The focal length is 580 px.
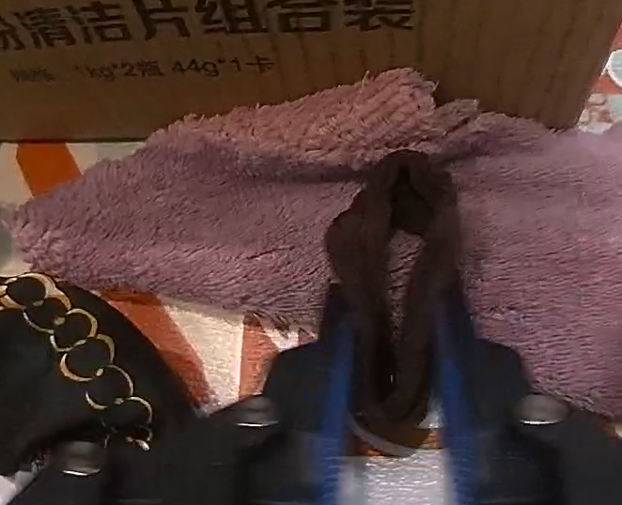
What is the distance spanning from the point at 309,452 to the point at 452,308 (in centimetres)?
4.5

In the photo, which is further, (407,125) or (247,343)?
(247,343)

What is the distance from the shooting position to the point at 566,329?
12.0cm

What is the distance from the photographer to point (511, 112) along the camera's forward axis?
0.135 m

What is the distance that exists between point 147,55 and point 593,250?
4.45 inches

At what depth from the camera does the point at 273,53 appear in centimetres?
12.0

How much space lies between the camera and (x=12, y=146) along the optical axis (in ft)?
0.569

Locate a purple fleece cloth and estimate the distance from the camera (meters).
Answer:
(619, 235), 0.124 meters

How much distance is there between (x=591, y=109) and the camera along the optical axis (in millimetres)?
150

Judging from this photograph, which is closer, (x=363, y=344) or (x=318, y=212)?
(x=363, y=344)

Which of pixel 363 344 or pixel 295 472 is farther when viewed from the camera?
pixel 363 344

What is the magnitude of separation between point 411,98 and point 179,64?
54mm

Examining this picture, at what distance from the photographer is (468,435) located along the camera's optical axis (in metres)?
0.080

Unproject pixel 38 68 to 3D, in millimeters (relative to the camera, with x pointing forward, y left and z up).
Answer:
(131, 71, 43)

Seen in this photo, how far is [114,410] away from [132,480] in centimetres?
3.5

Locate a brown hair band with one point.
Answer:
(398, 235)

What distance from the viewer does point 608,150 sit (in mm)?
136

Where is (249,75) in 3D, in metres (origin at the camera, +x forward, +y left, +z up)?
(0.128, 0.015, 0.040)

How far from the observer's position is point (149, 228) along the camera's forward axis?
143 mm
